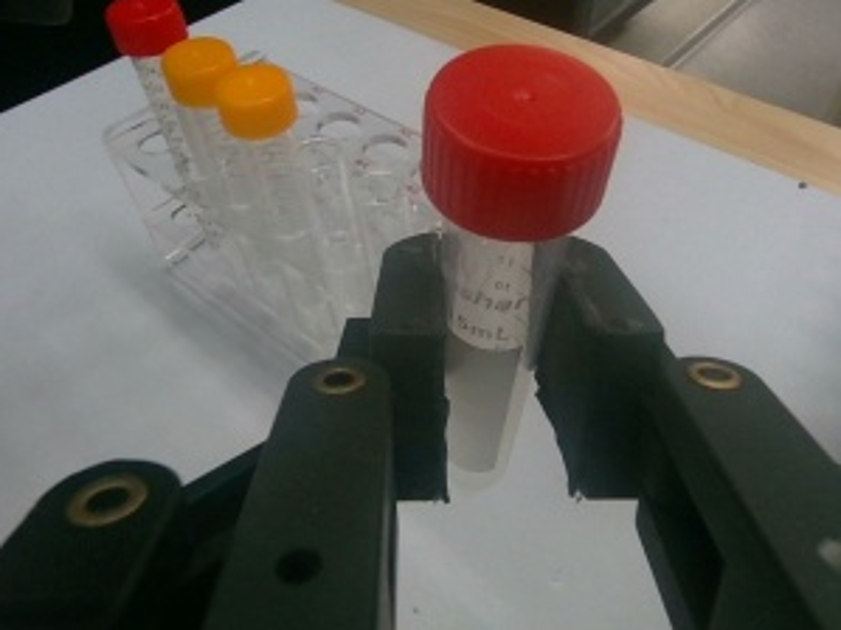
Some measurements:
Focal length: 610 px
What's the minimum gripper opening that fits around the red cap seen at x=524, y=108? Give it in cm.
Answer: 1.7 centimetres
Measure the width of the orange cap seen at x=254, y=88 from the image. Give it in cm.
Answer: 1.9 centimetres
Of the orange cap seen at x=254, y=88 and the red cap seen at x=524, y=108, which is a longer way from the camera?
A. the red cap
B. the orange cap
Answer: B
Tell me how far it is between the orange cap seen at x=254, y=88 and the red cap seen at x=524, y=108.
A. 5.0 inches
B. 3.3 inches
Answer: A
